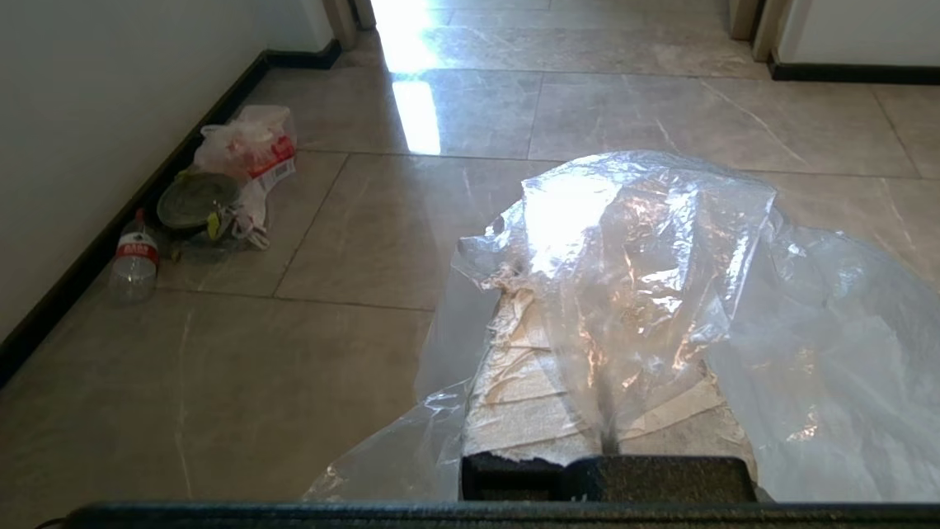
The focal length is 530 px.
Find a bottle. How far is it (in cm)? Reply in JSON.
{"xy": [133, 270], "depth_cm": 94.7}
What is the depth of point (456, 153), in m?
1.203
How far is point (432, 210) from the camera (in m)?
1.079
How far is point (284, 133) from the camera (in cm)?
116.0
